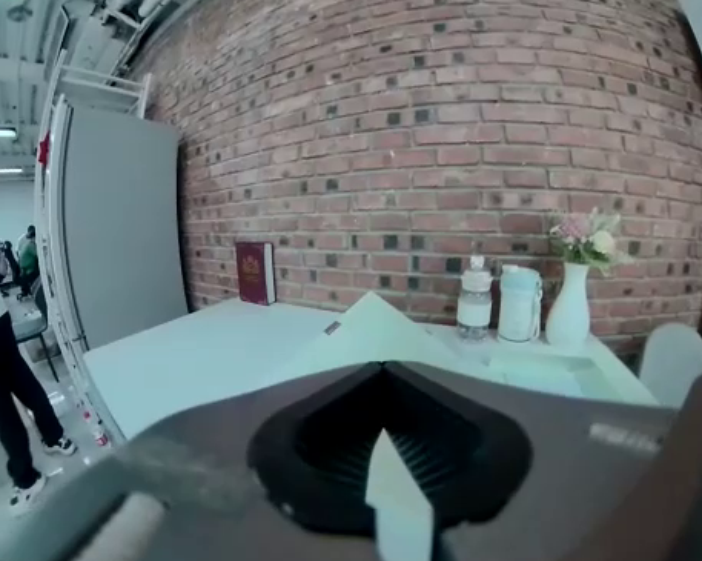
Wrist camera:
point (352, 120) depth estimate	584 mm
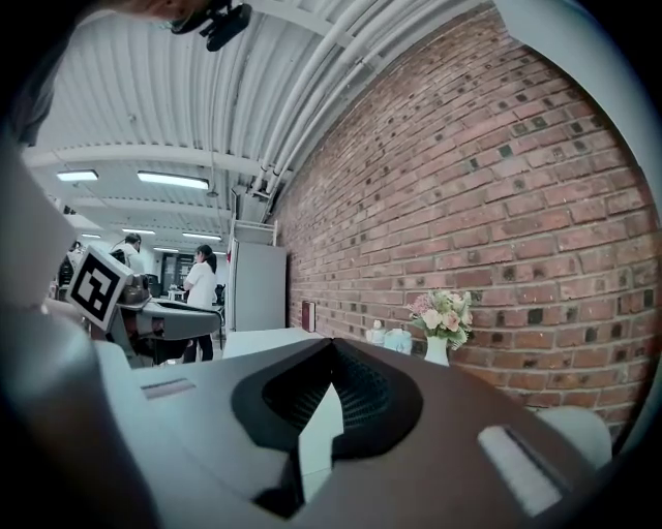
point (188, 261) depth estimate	3221 mm
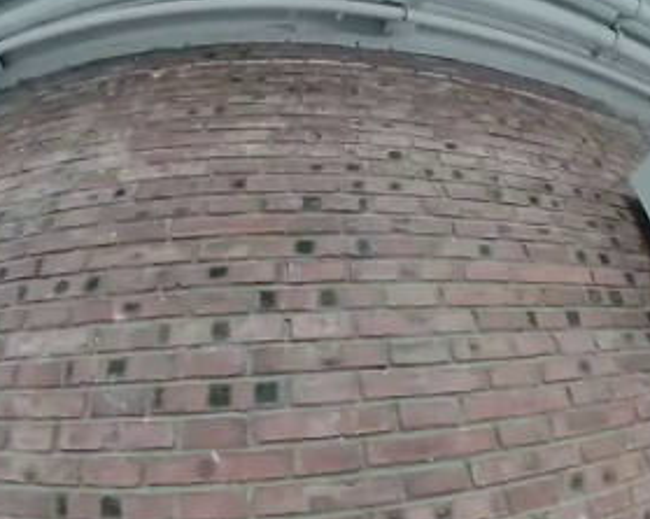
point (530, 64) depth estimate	1228 mm
